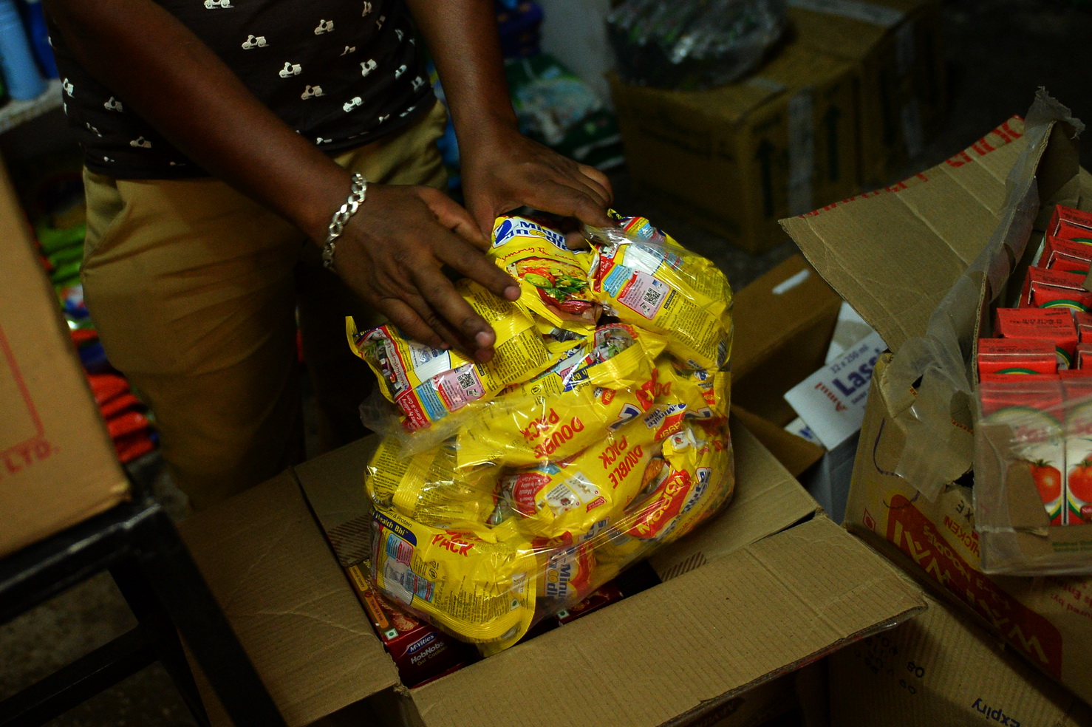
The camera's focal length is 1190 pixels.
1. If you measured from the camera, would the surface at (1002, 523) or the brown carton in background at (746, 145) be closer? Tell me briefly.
That's the surface at (1002, 523).
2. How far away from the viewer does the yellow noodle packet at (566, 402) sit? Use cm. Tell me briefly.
About 95.9 cm from the camera.
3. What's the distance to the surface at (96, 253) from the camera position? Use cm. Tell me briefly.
About 111.0 cm from the camera.
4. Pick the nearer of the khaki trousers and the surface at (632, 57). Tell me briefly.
the khaki trousers
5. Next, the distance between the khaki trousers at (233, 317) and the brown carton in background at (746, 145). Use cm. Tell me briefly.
Roughly 97.1 cm.
